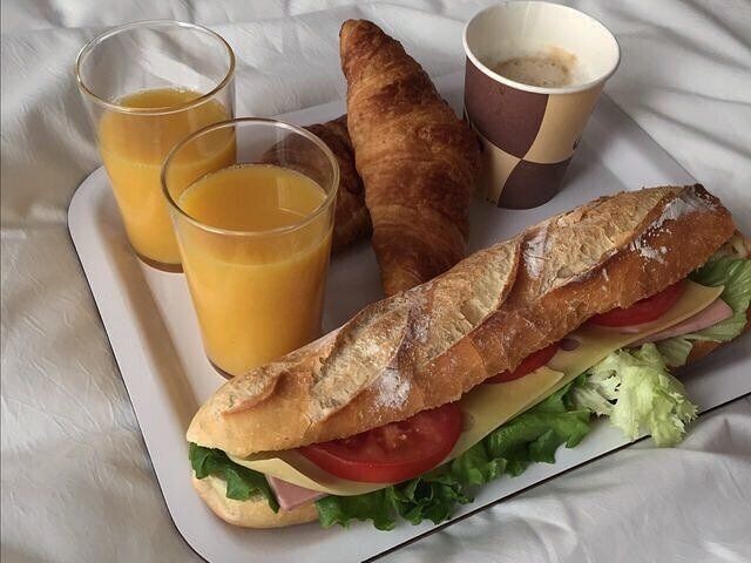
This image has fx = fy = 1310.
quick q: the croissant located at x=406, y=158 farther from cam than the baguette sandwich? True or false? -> True.
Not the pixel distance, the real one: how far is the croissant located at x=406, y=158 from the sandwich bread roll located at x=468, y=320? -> 5 inches.
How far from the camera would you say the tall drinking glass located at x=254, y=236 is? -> 21 inches.
